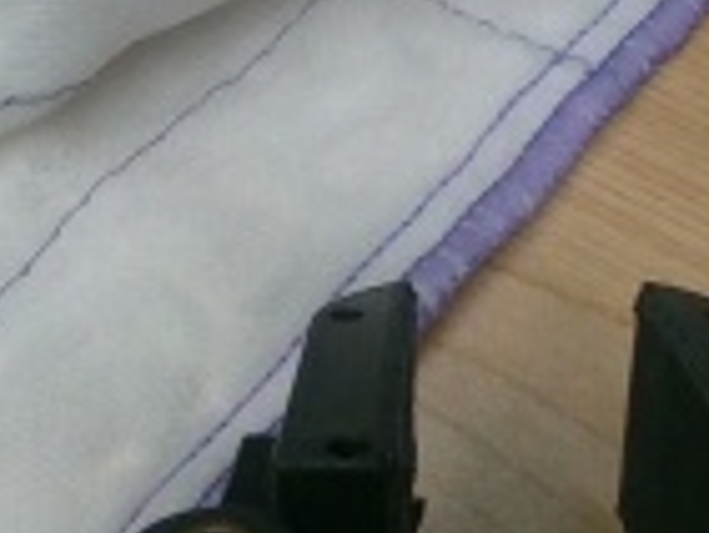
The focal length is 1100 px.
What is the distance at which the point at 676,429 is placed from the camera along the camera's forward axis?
0.261 feet

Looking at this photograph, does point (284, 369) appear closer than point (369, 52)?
Yes

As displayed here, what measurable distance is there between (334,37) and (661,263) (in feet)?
0.186

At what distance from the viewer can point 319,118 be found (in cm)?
14.8

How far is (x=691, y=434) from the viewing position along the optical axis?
76mm

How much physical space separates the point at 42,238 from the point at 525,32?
7.2 centimetres

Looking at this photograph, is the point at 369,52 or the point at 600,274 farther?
the point at 369,52

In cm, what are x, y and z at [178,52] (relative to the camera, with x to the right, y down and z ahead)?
(-2.4, -3.0, 15.7)

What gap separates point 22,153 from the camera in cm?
14.7

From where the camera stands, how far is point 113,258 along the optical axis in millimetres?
136

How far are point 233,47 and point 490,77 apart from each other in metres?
0.036

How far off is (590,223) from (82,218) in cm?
6.4

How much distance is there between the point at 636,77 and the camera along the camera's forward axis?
0.152 meters

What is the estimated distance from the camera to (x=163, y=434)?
4.77 inches

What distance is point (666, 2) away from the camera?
16.0cm

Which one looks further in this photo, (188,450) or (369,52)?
(369,52)

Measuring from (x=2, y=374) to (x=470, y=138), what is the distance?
6.6 cm

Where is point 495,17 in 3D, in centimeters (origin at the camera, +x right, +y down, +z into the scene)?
(2.0, -3.6, 15.9)

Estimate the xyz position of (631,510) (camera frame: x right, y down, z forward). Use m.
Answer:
(0.025, 0.022, 0.097)

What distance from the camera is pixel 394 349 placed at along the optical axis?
8.6 centimetres

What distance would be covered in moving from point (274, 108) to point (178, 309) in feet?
0.111
